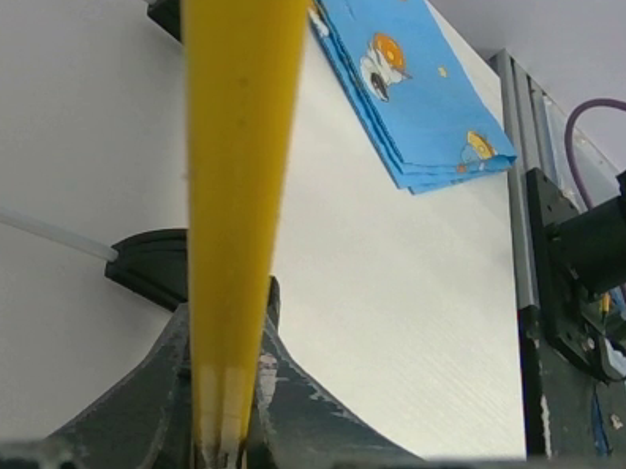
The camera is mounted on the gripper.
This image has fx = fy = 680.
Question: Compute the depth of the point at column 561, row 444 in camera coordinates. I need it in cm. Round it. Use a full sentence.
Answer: Along the camera's viewing axis, the point at column 561, row 444 is 44 centimetres out.

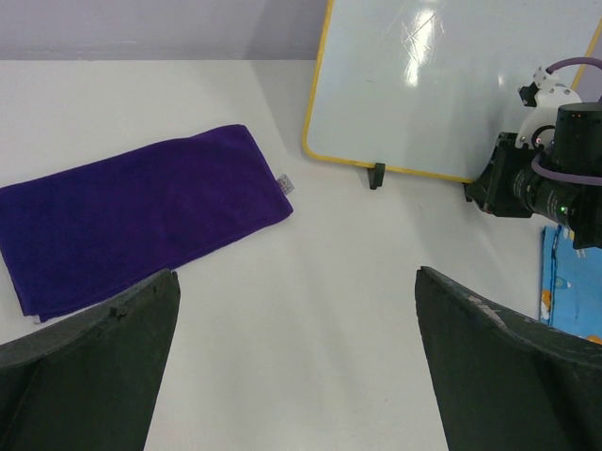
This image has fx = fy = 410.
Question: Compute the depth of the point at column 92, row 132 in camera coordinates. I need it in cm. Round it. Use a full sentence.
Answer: Along the camera's viewing axis, the point at column 92, row 132 is 49 centimetres out.

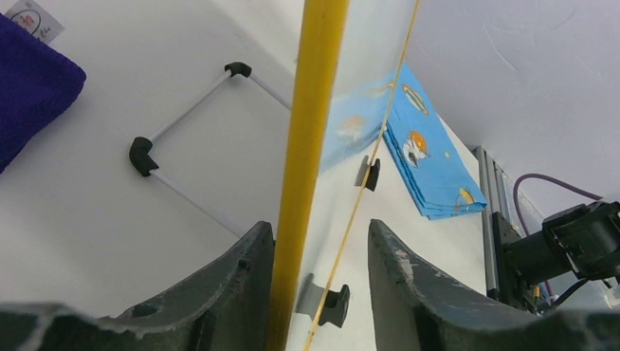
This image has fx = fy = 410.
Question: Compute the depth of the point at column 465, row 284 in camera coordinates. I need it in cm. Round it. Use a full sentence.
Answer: Along the camera's viewing axis, the point at column 465, row 284 is 46 centimetres out.

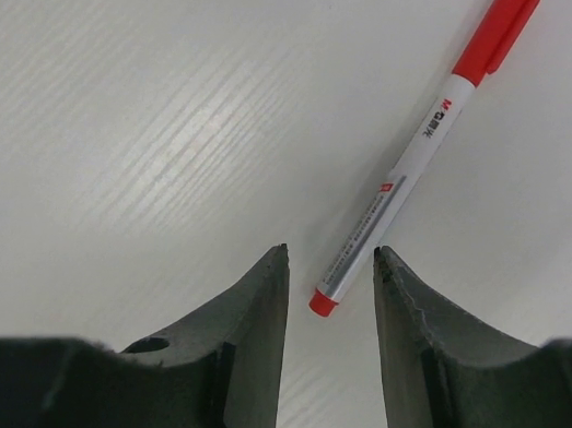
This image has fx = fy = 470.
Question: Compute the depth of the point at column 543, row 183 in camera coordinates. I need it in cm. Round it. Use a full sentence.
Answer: Along the camera's viewing axis, the point at column 543, row 183 is 17 centimetres out.

